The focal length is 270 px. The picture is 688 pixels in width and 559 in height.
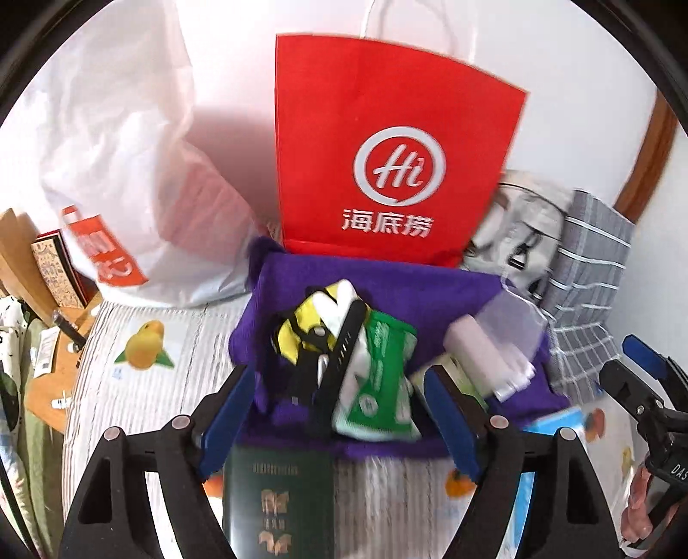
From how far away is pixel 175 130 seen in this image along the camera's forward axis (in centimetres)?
13.4

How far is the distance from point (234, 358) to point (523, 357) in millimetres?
306

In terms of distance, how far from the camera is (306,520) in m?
0.129

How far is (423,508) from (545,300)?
0.961 feet

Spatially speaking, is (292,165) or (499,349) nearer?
(292,165)

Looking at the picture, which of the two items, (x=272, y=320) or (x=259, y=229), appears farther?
(x=259, y=229)

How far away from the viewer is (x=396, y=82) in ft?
0.501

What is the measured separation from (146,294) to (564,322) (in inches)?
22.15

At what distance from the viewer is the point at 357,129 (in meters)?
0.188

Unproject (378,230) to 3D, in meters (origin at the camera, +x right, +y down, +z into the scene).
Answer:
(0.042, -0.073, 0.277)

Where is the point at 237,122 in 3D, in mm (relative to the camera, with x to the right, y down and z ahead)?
(-131, -224, 264)

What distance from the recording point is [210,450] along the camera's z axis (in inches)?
2.54

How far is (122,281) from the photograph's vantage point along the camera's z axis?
0.195 metres

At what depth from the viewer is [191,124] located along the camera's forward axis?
16.2 centimetres

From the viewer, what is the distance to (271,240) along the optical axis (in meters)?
0.291

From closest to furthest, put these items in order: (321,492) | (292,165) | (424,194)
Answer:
(321,492) → (292,165) → (424,194)

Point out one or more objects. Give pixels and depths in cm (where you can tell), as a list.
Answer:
- red paper bag [396, 146]: 20.0 cm
- white plastic bag [121, 151]
- dark green booklet [280, 503]: 13.4 cm
- white sponge block [477, 353]: 22.8 cm
- white mesh pouch [516, 318]
- green packet [379, 379]: 22.4 cm

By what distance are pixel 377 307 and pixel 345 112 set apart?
21.0cm
